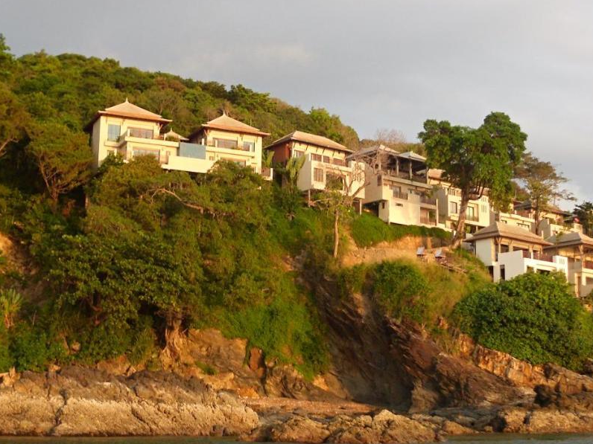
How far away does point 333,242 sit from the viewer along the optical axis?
4958cm

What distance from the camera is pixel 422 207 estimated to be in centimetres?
5858

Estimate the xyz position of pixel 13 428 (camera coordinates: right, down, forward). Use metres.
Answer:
(-11.22, 8.19, 28.83)

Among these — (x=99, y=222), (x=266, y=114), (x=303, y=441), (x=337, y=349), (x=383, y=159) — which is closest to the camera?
(x=303, y=441)

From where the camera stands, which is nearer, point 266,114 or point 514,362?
point 514,362

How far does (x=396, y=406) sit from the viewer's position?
43967mm

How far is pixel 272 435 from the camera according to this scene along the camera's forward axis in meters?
29.4

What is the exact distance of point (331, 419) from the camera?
115ft

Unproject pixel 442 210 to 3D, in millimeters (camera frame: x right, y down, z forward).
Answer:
(11850, -938, 60263)

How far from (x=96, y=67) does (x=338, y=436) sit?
191 feet

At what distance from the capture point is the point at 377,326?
149 ft

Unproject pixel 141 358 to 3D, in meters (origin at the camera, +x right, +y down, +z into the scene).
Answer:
(-8.84, 7.76, 41.77)

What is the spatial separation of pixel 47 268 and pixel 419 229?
88.3ft

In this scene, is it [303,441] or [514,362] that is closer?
[303,441]

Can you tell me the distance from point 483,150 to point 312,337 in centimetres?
1836

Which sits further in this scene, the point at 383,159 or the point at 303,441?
the point at 383,159

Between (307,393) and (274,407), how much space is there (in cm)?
560

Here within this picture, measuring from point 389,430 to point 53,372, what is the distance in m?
17.9

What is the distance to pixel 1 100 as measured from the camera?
142 feet

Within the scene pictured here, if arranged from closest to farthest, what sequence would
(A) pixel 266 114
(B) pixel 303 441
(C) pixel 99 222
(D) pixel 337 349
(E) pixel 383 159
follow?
1. (B) pixel 303 441
2. (C) pixel 99 222
3. (D) pixel 337 349
4. (E) pixel 383 159
5. (A) pixel 266 114

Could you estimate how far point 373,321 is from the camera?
149 feet

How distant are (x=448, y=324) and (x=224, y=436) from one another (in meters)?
18.1

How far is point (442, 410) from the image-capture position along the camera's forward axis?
130ft
